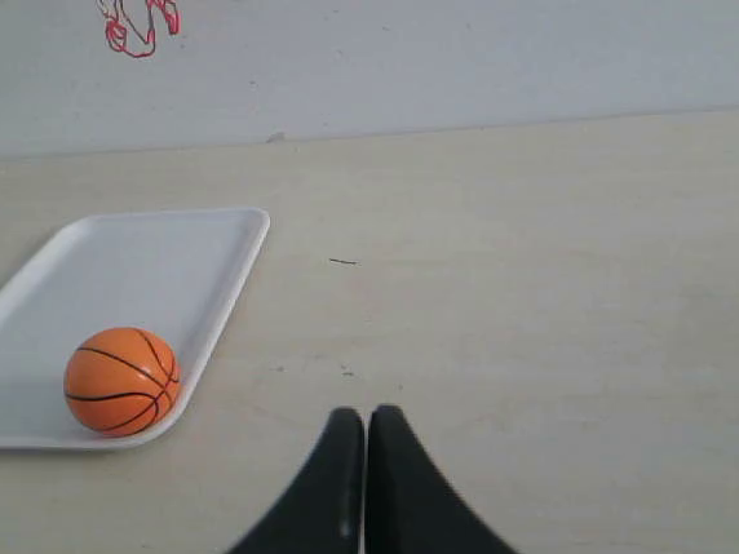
Should you shift left or right to be lined up with the orange ball located at x=122, y=380?
[A] left
[B] right
Answer:
A
Along the approach direction, how far is the orange ball located at x=122, y=380 past the fingertips?
[A] 0.33 m
[B] 0.20 m
Answer:
B
